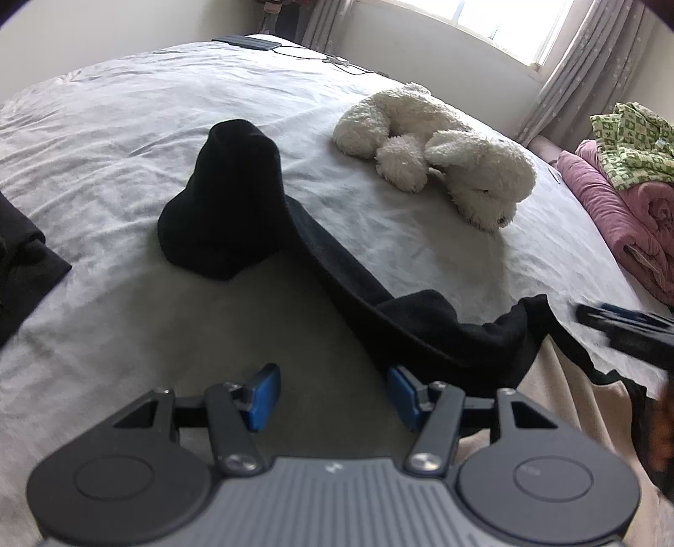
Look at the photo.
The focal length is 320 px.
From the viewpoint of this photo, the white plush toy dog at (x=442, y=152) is three hundred sixteen millimetres away.
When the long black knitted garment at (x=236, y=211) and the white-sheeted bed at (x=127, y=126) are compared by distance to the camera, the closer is the long black knitted garment.
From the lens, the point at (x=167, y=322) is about one hundred sixty-one millimetres away.
